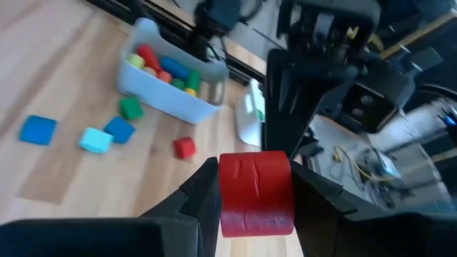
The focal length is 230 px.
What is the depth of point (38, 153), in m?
0.302
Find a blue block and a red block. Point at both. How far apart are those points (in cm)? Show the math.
Blue block: at (38, 127), depth ~ 30.2 cm
Red block: at (254, 172), depth ~ 9.4 cm
Difference across the image ~ 26.3 cm
Depth difference = 30.2 - 9.4 = 20.8 cm
Straight-line distance = sqrt(difference across the image**2 + depth difference**2) = sqrt(26.3**2 + 20.8**2) = 33.5 cm
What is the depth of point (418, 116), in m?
3.250
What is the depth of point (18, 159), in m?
0.287
